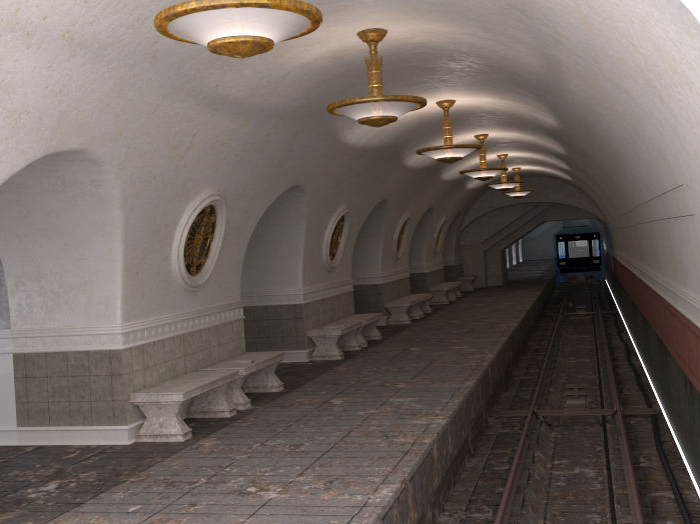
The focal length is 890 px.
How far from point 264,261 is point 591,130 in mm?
6214

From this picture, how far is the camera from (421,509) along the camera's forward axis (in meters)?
7.69

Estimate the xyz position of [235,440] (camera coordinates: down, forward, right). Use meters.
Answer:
(1.79, 8.98, -1.15)

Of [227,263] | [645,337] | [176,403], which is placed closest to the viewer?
[176,403]

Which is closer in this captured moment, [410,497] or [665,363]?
[410,497]

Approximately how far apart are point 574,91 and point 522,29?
5.94 ft

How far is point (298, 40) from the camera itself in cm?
862

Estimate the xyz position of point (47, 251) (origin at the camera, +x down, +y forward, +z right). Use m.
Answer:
(-0.11, 9.19, -3.12)

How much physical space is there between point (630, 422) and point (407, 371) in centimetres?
333

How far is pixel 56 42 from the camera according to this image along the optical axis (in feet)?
20.6

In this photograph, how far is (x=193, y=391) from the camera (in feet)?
30.5

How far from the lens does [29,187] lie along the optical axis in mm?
8610

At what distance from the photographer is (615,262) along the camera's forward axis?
98.6ft

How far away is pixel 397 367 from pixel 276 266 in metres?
2.90

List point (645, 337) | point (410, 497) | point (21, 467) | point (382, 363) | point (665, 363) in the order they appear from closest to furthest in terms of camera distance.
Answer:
point (410, 497)
point (21, 467)
point (665, 363)
point (382, 363)
point (645, 337)

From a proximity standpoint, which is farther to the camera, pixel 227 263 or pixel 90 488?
pixel 227 263

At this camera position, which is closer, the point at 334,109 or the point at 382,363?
the point at 334,109

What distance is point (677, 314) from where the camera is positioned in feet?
32.3

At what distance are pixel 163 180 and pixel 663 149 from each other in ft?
16.5

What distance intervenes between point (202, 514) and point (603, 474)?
20.5 ft

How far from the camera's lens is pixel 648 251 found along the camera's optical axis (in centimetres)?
1325

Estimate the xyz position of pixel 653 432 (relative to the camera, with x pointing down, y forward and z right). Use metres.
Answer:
(2.38, 12.41, 4.23)

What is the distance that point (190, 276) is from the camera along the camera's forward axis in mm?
10542
